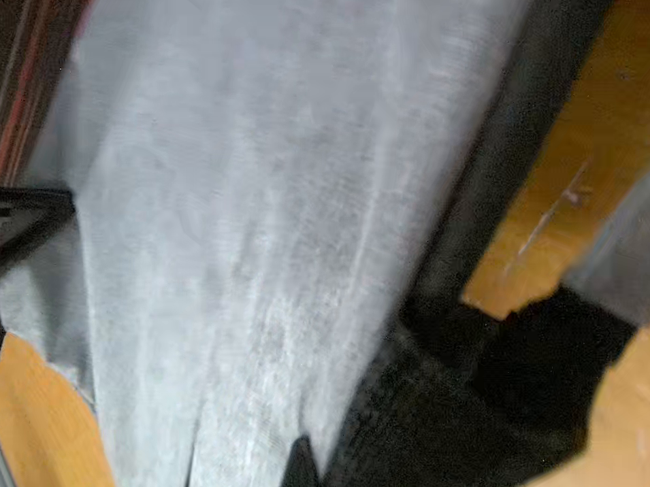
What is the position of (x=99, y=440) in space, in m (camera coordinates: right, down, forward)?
(-0.180, 0.144, 0.369)

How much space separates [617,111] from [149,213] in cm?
19.4

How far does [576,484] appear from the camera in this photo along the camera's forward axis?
0.18 m

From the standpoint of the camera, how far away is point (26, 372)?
1.497 feet

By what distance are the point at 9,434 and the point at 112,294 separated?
36.5 cm

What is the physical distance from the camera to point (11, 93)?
47.6cm

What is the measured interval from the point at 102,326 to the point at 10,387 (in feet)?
1.12

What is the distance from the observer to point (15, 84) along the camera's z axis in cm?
47.6

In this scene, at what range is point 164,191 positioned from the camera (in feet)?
0.66

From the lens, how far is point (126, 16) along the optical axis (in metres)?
0.22

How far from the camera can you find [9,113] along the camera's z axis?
0.48 meters

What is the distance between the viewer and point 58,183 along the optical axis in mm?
247

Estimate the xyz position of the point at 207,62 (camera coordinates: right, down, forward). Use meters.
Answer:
(-0.049, -0.070, 0.183)

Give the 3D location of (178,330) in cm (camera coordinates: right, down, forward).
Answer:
(-5.8, 3.1, 18.3)

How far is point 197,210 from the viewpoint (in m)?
0.18

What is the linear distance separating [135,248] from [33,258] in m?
0.07

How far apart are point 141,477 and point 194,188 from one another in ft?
0.40
